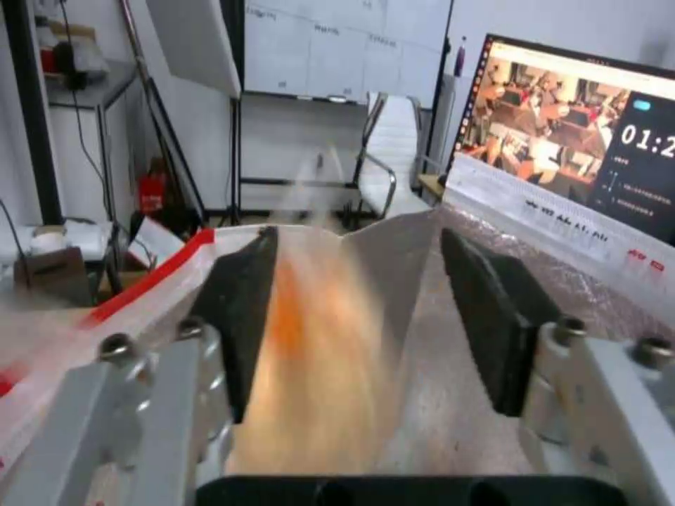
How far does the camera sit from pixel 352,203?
10.9 ft
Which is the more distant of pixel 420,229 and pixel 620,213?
pixel 620,213
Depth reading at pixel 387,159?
8.0 ft
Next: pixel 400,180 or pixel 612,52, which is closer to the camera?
pixel 400,180
